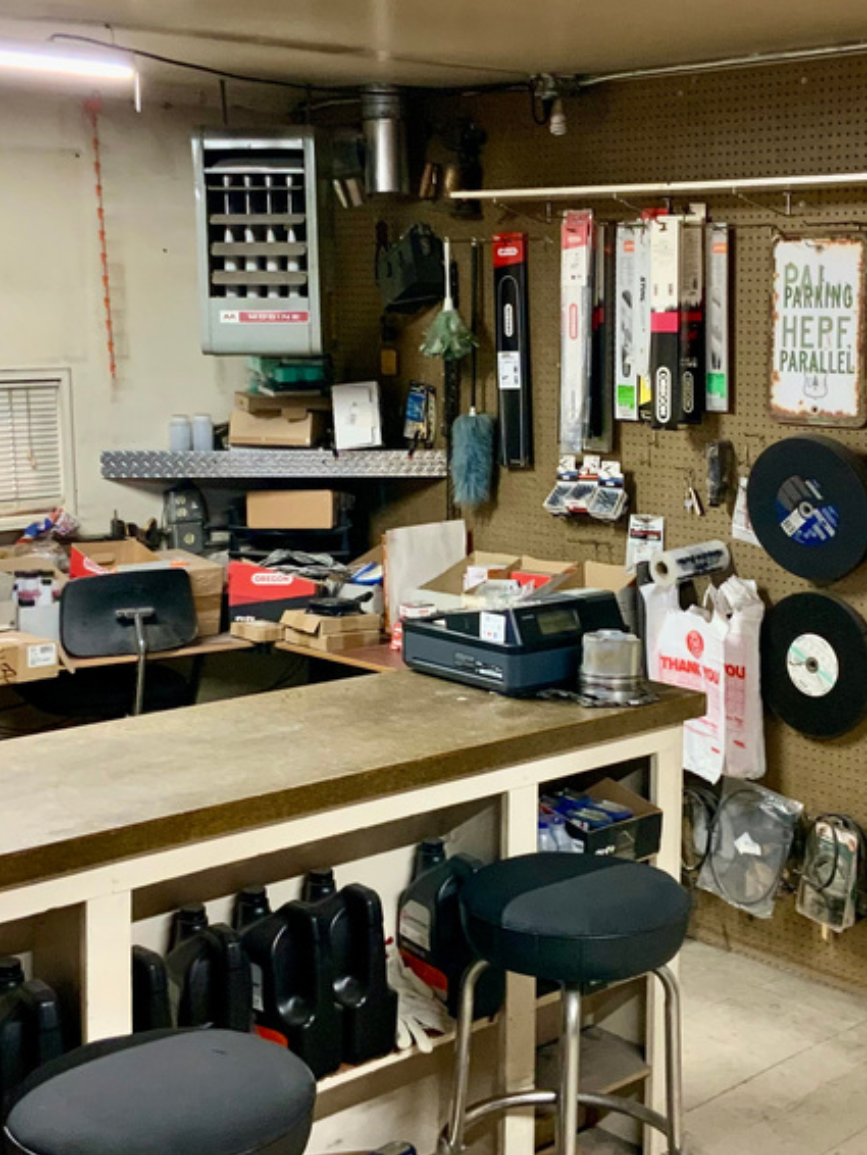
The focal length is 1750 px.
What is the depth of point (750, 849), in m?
4.341
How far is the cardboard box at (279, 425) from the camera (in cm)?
530.8
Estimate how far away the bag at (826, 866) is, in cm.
410.7
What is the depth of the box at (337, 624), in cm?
459.1
